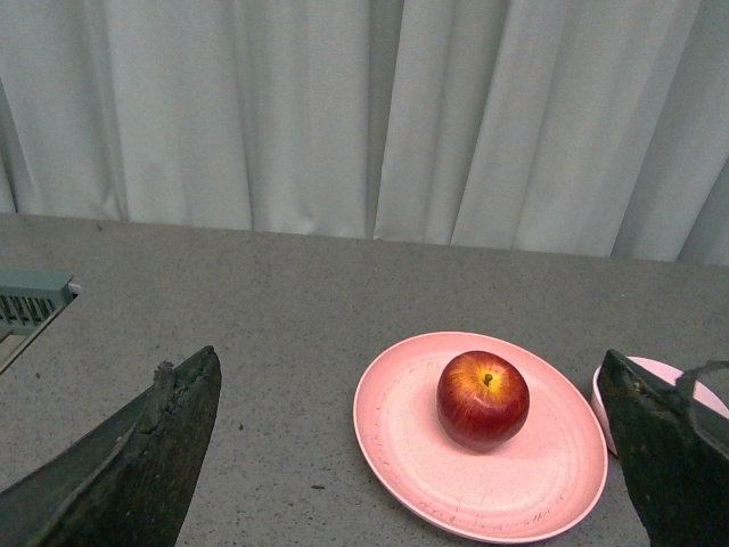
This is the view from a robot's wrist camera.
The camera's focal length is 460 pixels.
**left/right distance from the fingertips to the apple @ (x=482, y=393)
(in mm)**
89 mm right to line up with the apple @ (x=482, y=393).

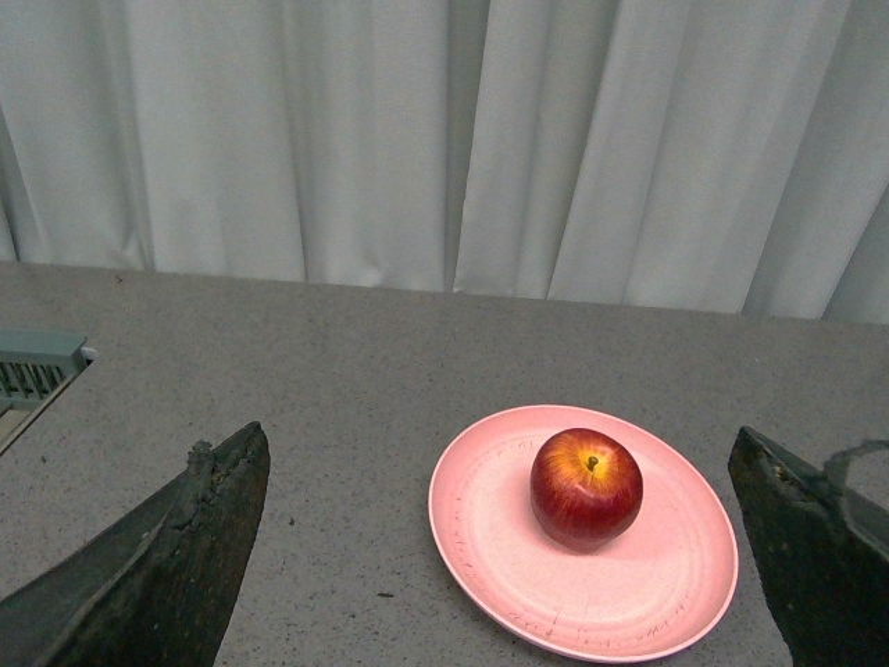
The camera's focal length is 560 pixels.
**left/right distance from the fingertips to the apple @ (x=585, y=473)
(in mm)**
88 mm right to line up with the apple @ (x=585, y=473).

